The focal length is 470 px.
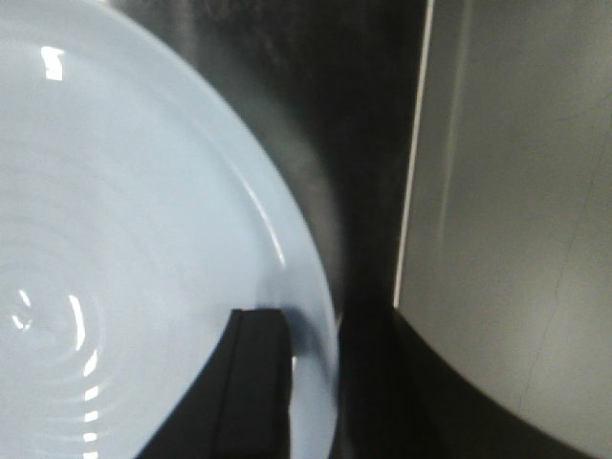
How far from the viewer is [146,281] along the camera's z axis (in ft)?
0.505

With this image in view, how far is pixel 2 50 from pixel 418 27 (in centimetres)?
10.3

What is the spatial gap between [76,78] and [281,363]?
0.087 meters

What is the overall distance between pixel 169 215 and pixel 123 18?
1.93 inches

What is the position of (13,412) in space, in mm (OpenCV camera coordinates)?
(-104, 71, 170)

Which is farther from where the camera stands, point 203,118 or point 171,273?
point 171,273

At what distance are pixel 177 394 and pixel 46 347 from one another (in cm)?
5.6

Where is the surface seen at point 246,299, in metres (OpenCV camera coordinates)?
(-0.015, 0.022, 0.119)

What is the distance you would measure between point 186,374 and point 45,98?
0.287 feet

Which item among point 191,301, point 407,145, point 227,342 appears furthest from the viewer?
point 191,301

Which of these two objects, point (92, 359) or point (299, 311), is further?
point (92, 359)

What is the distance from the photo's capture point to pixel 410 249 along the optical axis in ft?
0.467

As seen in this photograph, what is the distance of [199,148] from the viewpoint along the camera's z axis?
11.6 centimetres

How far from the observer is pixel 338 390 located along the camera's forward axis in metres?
0.104

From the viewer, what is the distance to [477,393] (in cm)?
8.1

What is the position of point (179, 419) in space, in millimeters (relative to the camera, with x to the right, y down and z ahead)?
(-20, 32, 74)

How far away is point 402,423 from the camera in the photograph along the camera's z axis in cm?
7.7

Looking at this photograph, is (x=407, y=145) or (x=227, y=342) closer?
(x=227, y=342)

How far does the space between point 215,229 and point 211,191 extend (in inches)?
0.40

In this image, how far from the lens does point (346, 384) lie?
0.308 feet

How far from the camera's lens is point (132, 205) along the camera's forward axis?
12.8cm

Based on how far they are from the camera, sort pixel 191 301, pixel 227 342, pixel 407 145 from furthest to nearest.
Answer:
1. pixel 191 301
2. pixel 407 145
3. pixel 227 342

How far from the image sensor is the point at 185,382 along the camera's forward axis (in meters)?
0.142
